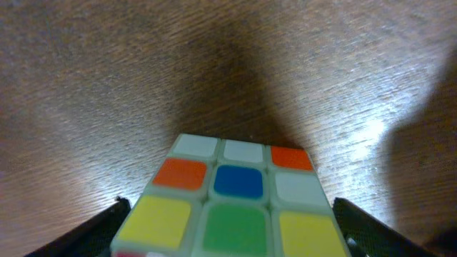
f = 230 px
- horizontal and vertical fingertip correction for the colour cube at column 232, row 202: 0 cm to the right; 2 cm up
